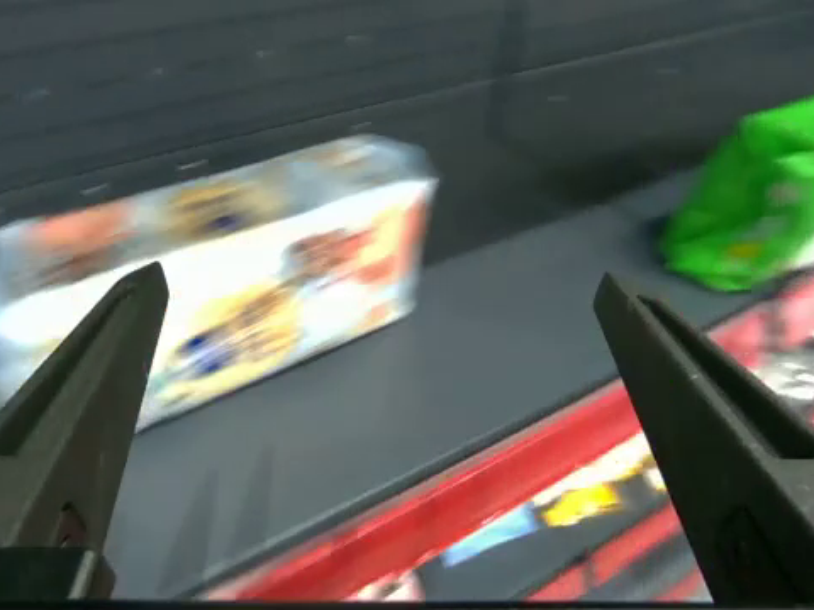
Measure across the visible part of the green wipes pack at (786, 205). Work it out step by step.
Physical size ≈ 10.2 cm
Endpoints: (759, 114), (805, 267)
Size in the image = √((805 - 759)² + (267 - 114)²) = 160 px
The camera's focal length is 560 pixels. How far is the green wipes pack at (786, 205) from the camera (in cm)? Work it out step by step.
Depth = focal length × physical size / size in the image = 560 × 10.2 / 160 = 35.7 cm
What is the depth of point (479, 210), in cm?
45.3
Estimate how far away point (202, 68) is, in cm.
41.3
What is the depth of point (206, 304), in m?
0.277
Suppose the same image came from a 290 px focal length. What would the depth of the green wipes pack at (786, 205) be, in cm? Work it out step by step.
Depth = focal length × physical size / size in the image = 290 × 10.2 / 160 = 18.5 cm
